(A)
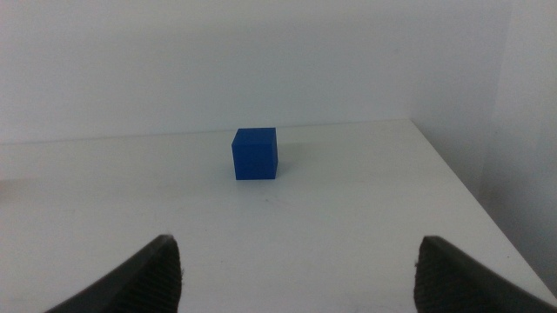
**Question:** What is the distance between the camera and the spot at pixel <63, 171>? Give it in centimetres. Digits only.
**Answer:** 56.3

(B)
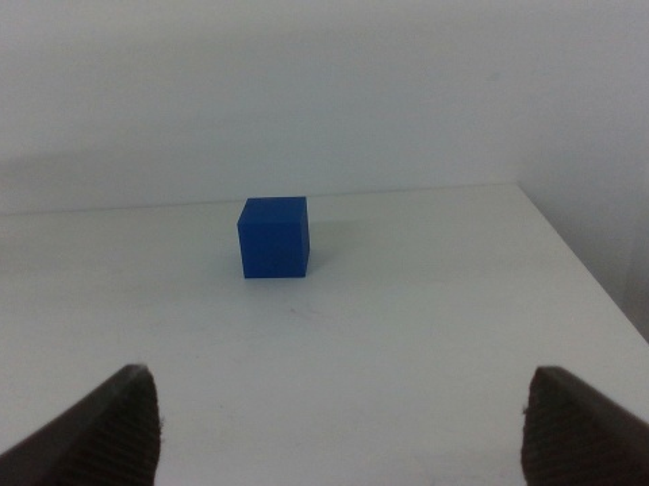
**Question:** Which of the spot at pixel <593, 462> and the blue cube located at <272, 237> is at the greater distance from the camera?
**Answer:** blue cube located at <272, 237>

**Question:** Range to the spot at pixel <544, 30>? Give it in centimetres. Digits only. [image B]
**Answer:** 59.0

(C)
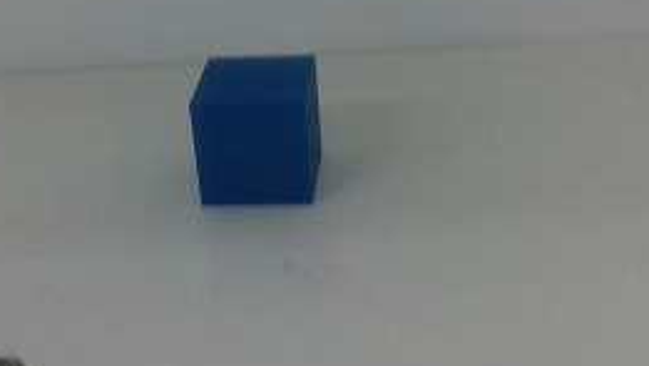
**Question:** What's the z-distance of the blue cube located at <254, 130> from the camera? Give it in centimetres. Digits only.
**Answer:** 47.5

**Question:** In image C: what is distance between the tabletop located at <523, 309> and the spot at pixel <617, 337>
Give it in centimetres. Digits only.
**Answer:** 3.6

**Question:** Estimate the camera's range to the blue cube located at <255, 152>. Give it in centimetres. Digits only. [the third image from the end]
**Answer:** 47.4

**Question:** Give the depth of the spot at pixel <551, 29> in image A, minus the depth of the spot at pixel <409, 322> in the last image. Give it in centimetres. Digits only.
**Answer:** 8.0

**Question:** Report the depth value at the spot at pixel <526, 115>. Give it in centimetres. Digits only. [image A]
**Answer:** 55.7

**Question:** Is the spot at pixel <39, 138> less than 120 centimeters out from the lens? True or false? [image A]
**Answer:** True.

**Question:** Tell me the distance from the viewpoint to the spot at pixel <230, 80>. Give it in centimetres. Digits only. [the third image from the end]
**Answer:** 62.5

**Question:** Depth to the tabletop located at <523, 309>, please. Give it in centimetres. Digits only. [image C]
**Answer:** 41.7

